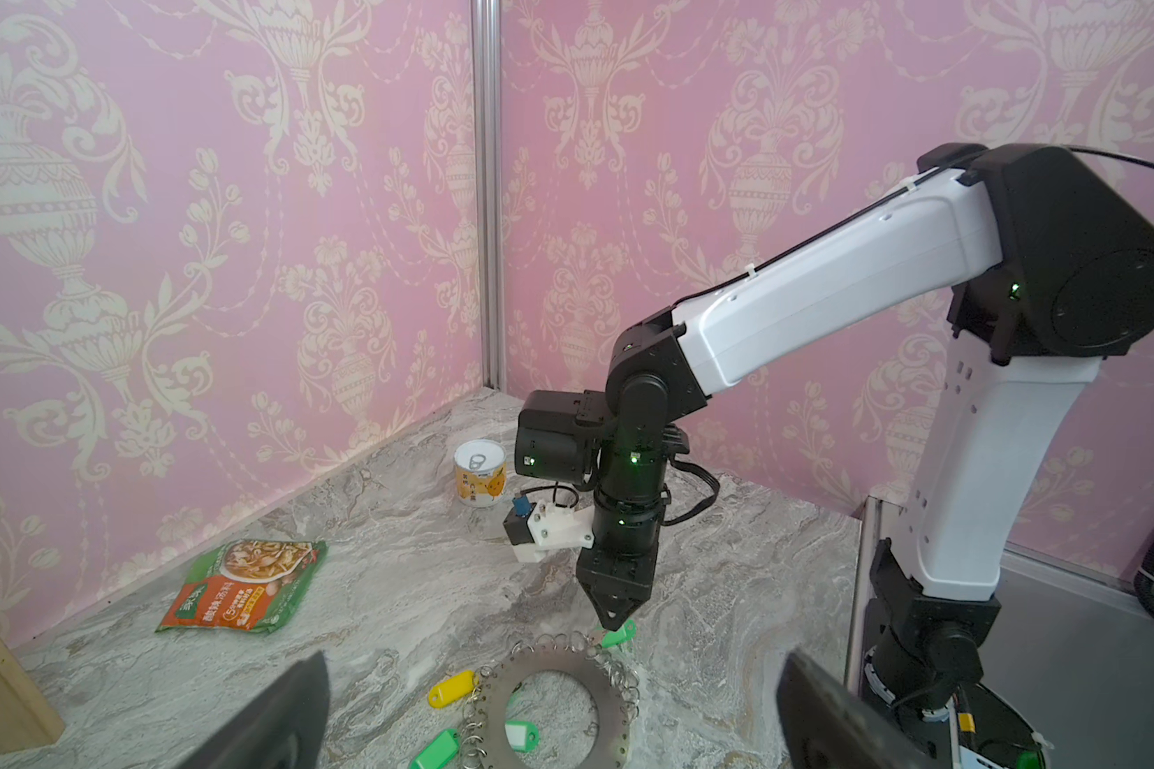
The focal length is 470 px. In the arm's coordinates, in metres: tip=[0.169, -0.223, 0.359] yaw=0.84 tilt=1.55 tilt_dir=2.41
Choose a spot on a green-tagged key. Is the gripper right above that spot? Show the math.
Green-tagged key: at (443, 749)
Going straight down, the gripper lands: below the image
Offset right in the image ≈ -0.078 m
Offset up in the image ≈ 0.174 m
Image right, in the arm's axes = (cos(yaw), sin(yaw)) = (cos(0.84), sin(0.84)) = (0.667, 0.745)
Image up, in the arm's axes = (-sin(yaw), cos(yaw)) = (-0.745, 0.667)
Move = offset right × image right + offset up × image up = -0.078 × (0.667, 0.745) + 0.174 × (-0.745, 0.667) = (-0.182, 0.058) m
Goal = tip + move = (0.169, -0.223) + (-0.182, 0.058) = (-0.013, -0.165) m
Distance to move = √((-0.182)² + 0.058²) = 0.191 m
Lined up (within 0.02 m)? 0.191 ≥ 0.02, so no
